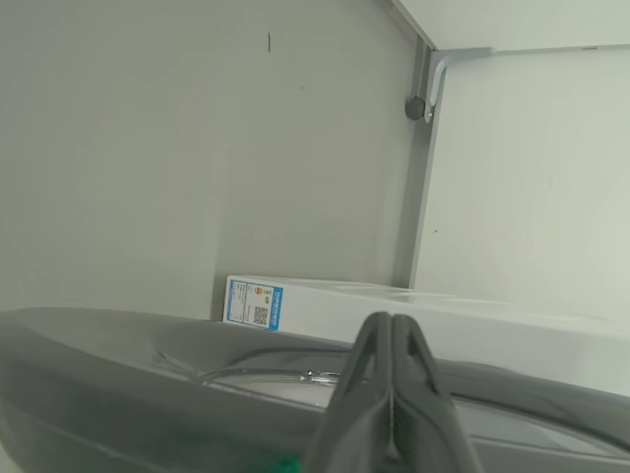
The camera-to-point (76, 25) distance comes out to 0.520 m.
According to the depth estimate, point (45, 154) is 0.504 m from the camera.
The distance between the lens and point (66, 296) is 0.528 m.
